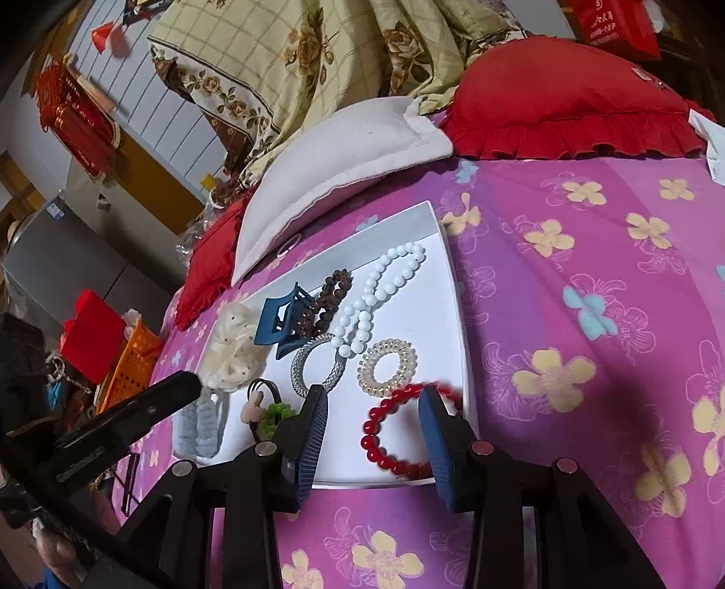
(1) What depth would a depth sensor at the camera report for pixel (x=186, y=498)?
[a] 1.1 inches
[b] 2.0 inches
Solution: b
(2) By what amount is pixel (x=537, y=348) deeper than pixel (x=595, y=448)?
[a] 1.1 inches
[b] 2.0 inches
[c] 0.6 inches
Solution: b
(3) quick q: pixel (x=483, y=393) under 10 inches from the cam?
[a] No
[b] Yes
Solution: b
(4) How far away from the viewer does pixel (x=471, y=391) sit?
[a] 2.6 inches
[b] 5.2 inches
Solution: b
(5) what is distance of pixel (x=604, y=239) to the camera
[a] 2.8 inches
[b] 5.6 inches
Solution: b
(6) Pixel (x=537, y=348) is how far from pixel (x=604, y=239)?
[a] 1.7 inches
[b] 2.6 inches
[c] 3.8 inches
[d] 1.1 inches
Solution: c
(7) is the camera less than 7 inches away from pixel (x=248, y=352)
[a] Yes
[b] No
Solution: b
